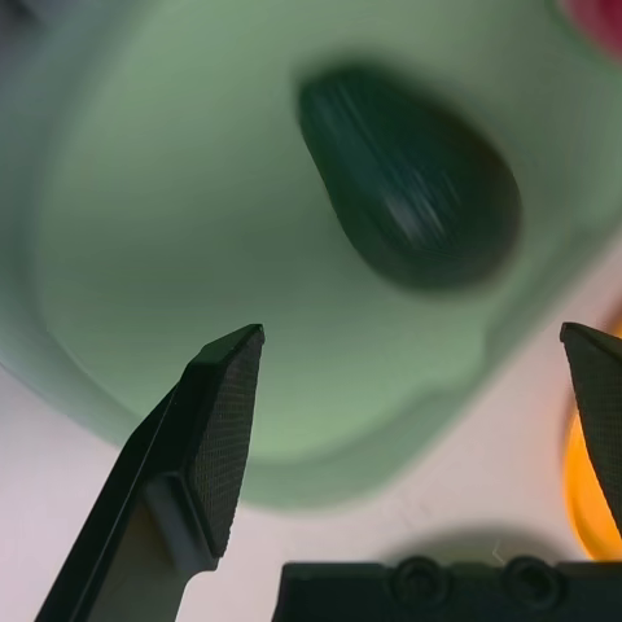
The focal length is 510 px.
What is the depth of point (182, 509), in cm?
8.2
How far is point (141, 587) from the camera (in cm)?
7.5
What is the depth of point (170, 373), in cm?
20.9
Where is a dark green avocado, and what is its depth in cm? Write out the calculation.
Location: (423, 195)
Endpoints: (359, 65), (468, 284)
Size in the image = sqrt((468 - 359)^2 + (284 - 65)^2) = 245 px
Real size: about 9.3 cm
Distance from the camera = focal length * real size / size in the image = 510 * 9.3 / 245 = 19.4 cm
